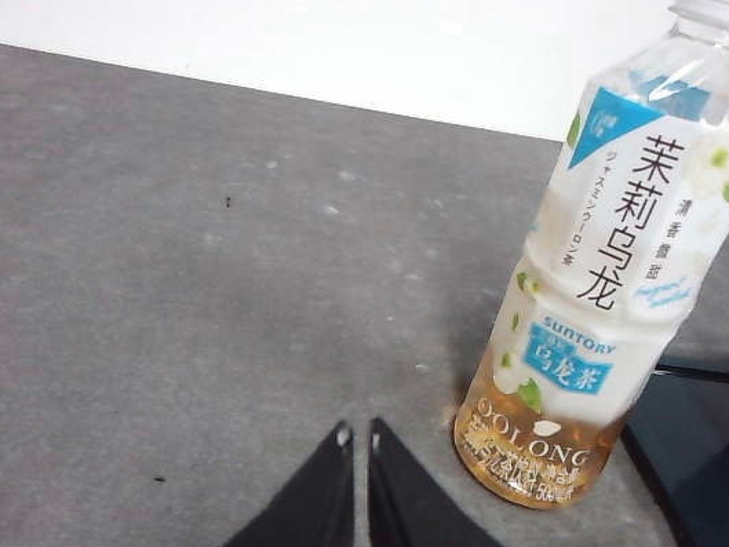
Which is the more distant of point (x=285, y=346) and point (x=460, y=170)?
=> Point (x=460, y=170).
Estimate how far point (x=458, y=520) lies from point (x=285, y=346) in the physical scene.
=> 25.3 cm.
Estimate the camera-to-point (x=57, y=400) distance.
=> 26.9 cm.
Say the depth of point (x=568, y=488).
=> 25.9 cm.
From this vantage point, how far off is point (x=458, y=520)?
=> 8.3 cm.
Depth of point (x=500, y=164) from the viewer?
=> 64.1 cm.
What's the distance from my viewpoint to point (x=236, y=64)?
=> 68.0 cm.
